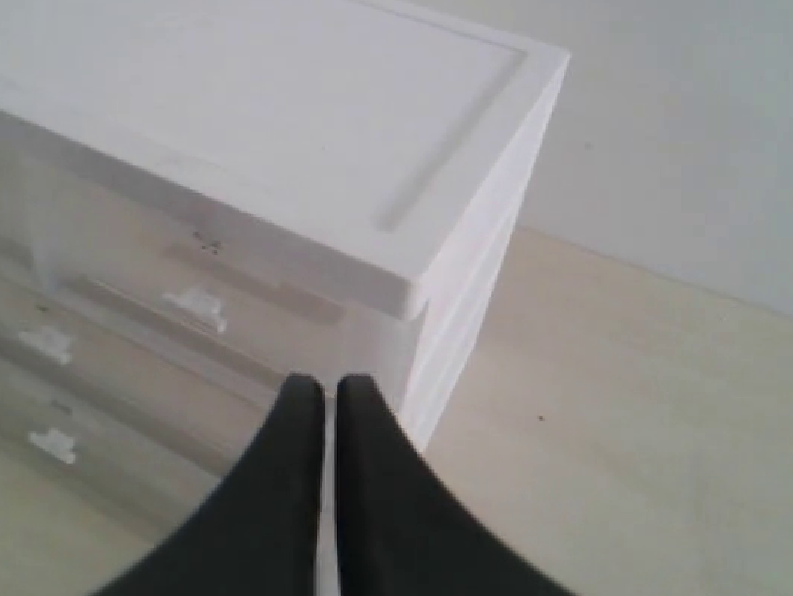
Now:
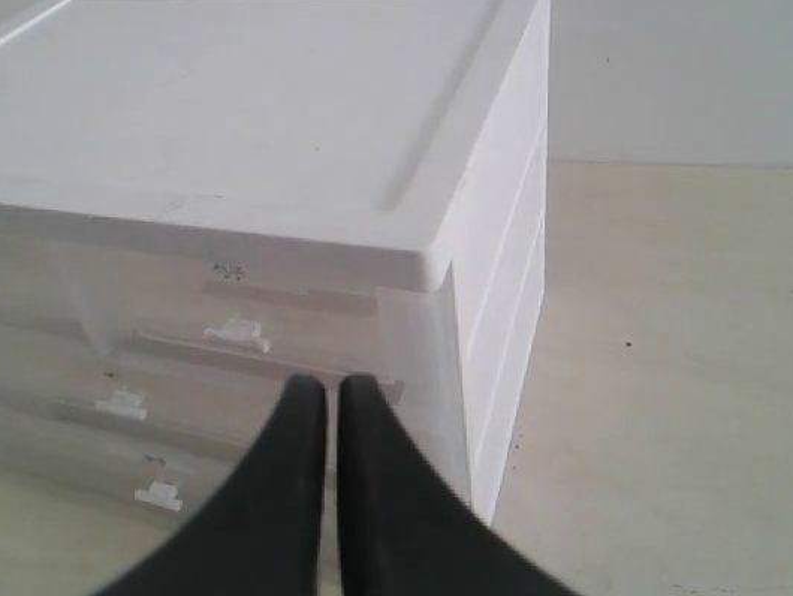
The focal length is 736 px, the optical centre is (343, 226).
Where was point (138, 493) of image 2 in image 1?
[33, 436]
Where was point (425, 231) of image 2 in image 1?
[418, 261]
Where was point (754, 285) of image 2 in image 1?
[670, 395]
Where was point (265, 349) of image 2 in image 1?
[220, 329]
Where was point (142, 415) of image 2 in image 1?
[65, 360]
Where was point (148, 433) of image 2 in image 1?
[61, 378]
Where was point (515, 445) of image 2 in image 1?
hidden
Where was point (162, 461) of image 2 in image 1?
[68, 411]
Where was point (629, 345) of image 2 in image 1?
[541, 419]
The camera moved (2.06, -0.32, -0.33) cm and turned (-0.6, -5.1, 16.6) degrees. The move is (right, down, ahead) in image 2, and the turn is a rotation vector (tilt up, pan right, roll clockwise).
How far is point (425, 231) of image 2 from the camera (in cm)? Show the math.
Match in image 1: (418, 261)
Lens distortion: small
With the camera's turn undone = (418, 261) rotated by (0.6, 5.1, -16.6) degrees = (490, 221)
Shift in x = 490 − 425 = 65 px
Pixels from centre = 490 − 343 = 147 px
Depth = (focal length × move right − pixels from centre × move ahead) ÷ shift = (736 × 2.06 − 147 × (-0.33)) ÷ 65 = (1516.16 − (-48.51)) ÷ 65 = 1564.67 ÷ 65 = 24.1 cm
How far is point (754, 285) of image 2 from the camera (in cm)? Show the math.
Match in image 1: (670, 395)
Lens distortion: small
With the camera's turn undone = (670, 395) rotated by (0.6, 5.1, -16.6) degrees = (786, 280)
Shift in x = 786 − 754 = 32 px
Pixels from centre = 786 − 343 = 443 px
Depth = (focal length × move right − pixels from centre × move ahead) ÷ shift = (736 × 2.06 − 443 × (-0.33)) ÷ 32 = (1516.16 − (-146.19)) ÷ 32 = 1662.35 ÷ 32 = 51.9 cm
